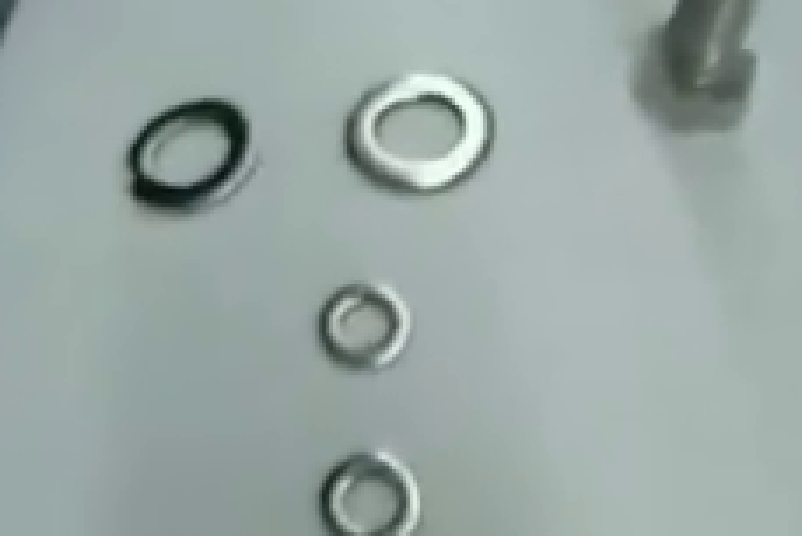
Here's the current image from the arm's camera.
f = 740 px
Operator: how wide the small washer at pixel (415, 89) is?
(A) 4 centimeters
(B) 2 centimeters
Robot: (A)
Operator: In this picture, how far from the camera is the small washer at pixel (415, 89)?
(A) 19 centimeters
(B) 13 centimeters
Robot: (A)
